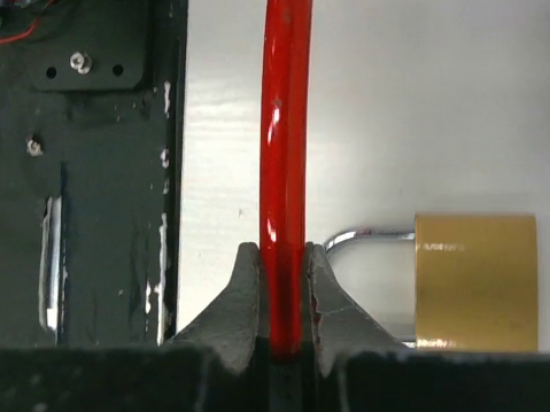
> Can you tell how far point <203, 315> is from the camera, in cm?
9.4 centimetres from the camera.
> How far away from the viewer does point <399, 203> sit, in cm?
Point <399, 203> sits about 23.2 centimetres away.
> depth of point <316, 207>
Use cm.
Somewhere near 24.2 centimetres.
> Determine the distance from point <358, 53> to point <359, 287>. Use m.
I'd say 0.113 metres.
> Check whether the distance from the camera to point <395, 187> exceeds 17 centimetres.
yep
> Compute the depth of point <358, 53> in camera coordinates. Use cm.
23.7 centimetres from the camera.
